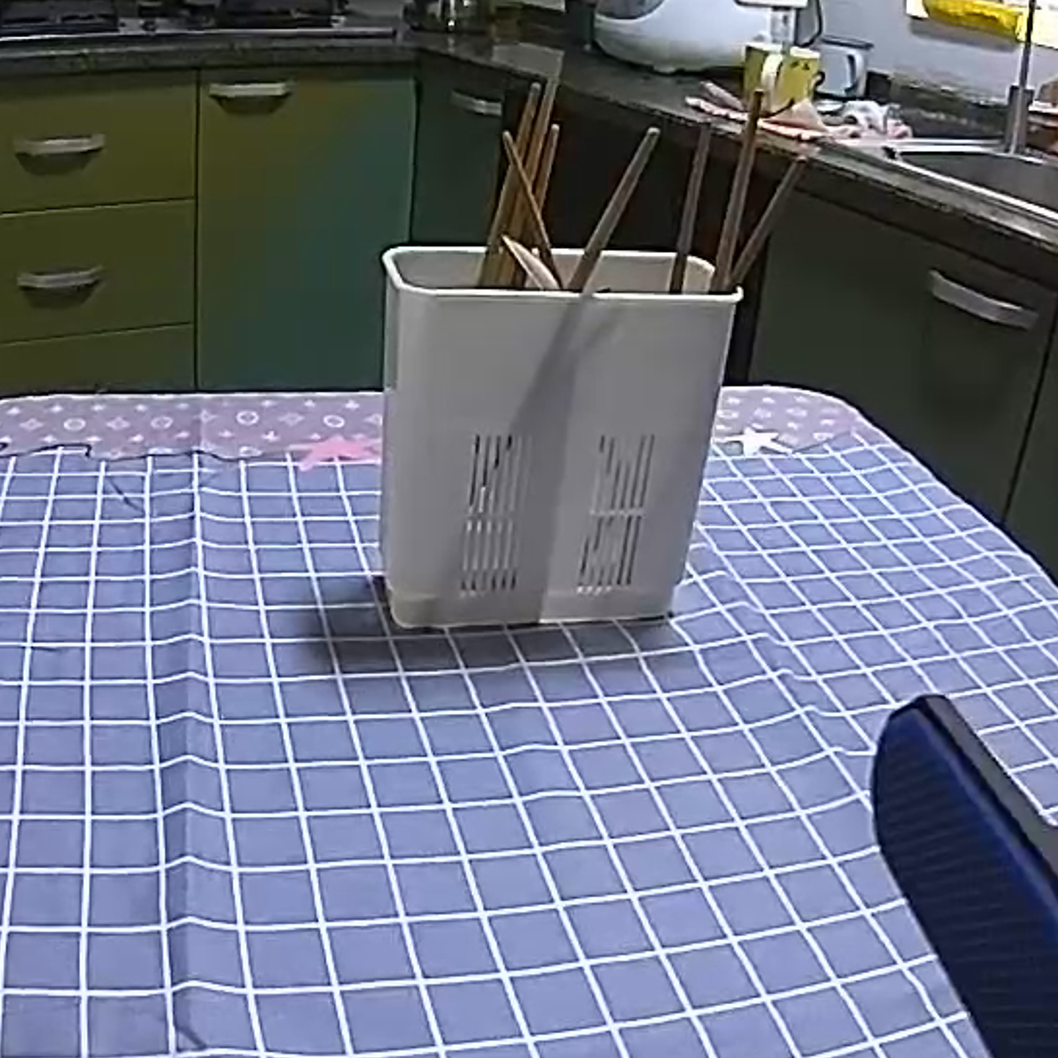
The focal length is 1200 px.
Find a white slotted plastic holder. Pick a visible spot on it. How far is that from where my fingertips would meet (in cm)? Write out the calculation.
Where the fingertips would meet: pixel (378, 693), depth ≈ 13.1 cm
White slotted plastic holder: pixel (546, 428), depth ≈ 48.9 cm
Ahead = object depth - fingertip depth = 48.9 - 13.1 = 35.8 cm
Right of the fingertips ≈ 6.8 cm
Down from the fingertips ≈ -1.6 cm
Straight-line distance = √(ahead² + right² + down²) = √(35.8² + 6.8² + (-1.6)²) = 36.5 cm
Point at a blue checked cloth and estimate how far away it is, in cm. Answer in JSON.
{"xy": [330, 1031], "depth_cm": 31.7}
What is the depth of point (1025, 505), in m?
1.03
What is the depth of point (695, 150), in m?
1.40
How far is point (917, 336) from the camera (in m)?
1.14
